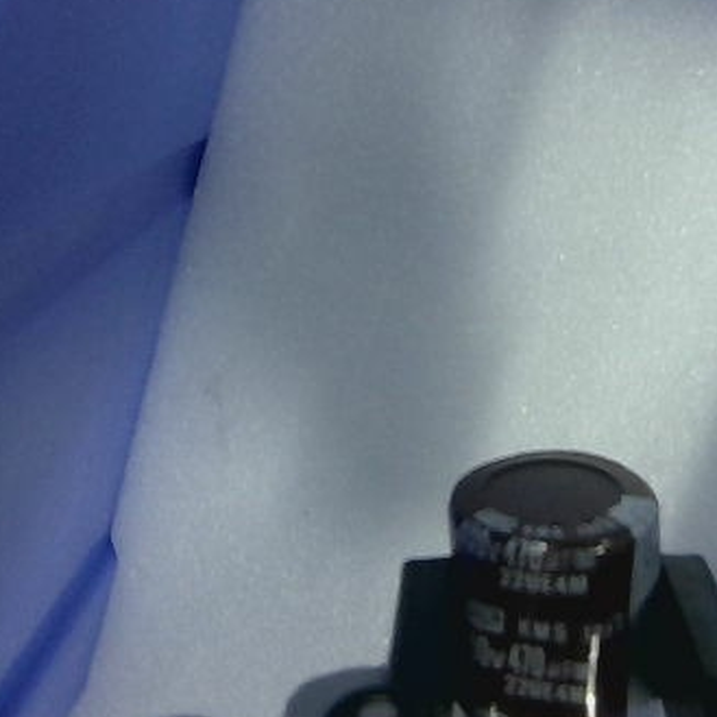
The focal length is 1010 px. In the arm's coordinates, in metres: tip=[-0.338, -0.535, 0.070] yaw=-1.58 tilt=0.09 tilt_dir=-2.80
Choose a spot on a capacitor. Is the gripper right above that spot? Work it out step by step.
Capacitor: pixel (556, 556)
Going straight down, the gripper lands at: (554, 618)
Error right in the image ≈ -0.002 m
Error up in the image ≈ 0.024 m
Image right, in the arm's axes = (cos(yaw), sin(yaw)) = (cos(-1.58), sin(-1.58)) = (-0.009, -1.000)
Image up, in the arm's axes = (-sin(yaw), cos(yaw)) = (1.000, -0.009)
Move = error right · image right + error up · image up = -0.002 · (-0.009, -1.000) + 0.024 · (1.000, -0.009) = (0.024, 0.002) m
Goal = tip + move = (-0.338, -0.535) + (0.024, 0.002) = (-0.314, -0.533) m
Length of the move = √(0.024² + 0.002²) = 0.024 m
Lined up (within 0.02 m)? 0.024 ≥ 0.02, so no
